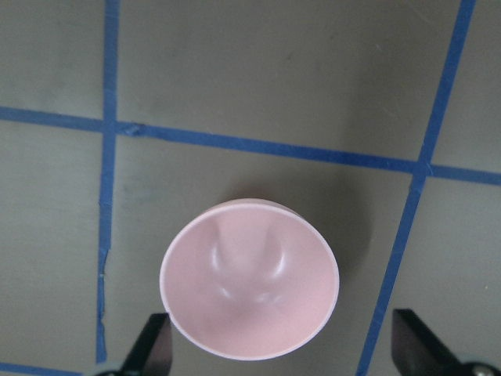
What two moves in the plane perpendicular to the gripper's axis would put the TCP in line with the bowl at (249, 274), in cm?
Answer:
In gripper coordinates, pointing the fingers straight at the bowl at (249, 274) calls for a shift of 1.5 cm to the left and 2.6 cm down.
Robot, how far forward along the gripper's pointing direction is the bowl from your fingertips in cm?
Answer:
Measured along the approach axis, the fingertips are short of the bowl by 13.5 cm.
